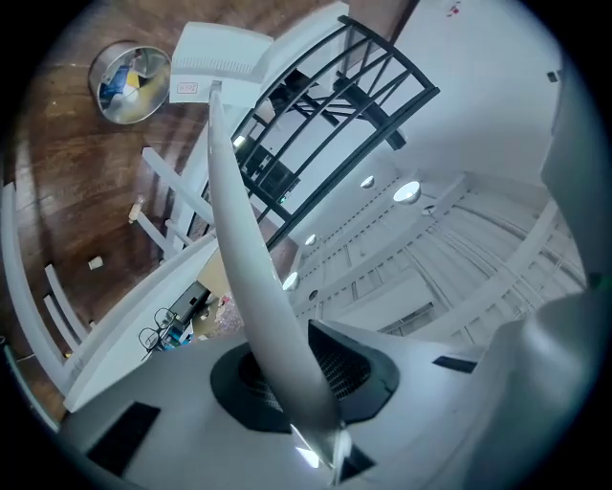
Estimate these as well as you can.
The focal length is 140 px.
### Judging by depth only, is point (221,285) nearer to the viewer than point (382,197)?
yep

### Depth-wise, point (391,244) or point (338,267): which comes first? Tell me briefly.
Depth-wise, of point (391,244) and point (338,267), the nearer is point (391,244).

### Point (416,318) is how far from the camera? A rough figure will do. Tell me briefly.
Along the camera's viewing axis, point (416,318) is 1.5 metres out.

